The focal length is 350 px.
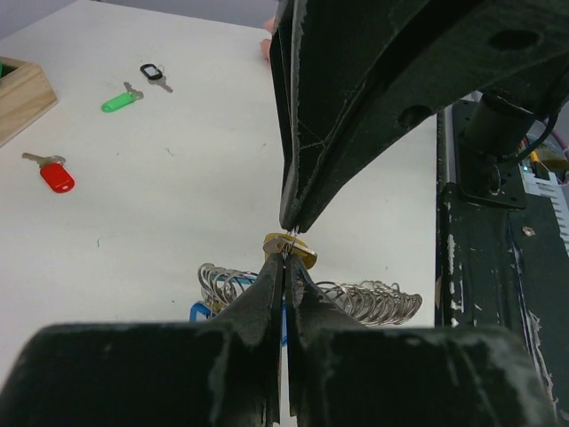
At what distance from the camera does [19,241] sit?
0.315 metres

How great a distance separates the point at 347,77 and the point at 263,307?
5.9cm

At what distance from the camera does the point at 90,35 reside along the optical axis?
1.917ft

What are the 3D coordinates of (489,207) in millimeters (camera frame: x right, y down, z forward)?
(213, -5, 367)

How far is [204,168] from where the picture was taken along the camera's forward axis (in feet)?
1.276

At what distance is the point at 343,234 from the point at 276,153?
13.4 centimetres

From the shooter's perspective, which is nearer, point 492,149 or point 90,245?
point 90,245

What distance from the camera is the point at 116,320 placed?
27.3 centimetres

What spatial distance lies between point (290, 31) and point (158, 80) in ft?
1.515

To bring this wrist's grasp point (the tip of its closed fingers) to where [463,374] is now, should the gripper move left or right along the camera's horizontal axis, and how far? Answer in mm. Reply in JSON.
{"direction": "right", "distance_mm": 18}

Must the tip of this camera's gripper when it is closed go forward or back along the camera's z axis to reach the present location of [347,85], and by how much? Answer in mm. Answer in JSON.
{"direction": "back", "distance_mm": 68}

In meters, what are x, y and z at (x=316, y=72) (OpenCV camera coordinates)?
(0.006, -0.032, 0.078)

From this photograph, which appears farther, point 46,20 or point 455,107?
point 46,20

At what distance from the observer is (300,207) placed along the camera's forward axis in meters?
0.133

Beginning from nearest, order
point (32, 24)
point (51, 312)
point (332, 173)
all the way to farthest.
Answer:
point (332, 173) → point (51, 312) → point (32, 24)

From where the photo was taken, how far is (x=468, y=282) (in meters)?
0.309

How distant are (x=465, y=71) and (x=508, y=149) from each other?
385 mm

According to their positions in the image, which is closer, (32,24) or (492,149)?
(492,149)

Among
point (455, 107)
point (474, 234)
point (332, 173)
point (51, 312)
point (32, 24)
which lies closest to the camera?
point (332, 173)

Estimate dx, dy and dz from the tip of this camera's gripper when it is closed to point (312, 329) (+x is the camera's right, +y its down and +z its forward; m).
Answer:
(0.007, 0.005, -0.078)

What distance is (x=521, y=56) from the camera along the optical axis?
63 mm

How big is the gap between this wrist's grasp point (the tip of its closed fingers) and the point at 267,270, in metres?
0.032

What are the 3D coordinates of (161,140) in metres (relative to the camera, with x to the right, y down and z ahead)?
(-0.155, -0.088, 0.417)

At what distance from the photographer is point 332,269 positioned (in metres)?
0.313

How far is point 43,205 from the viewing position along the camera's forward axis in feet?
1.124

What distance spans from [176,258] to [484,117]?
35.7cm

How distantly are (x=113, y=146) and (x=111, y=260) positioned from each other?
0.162 m
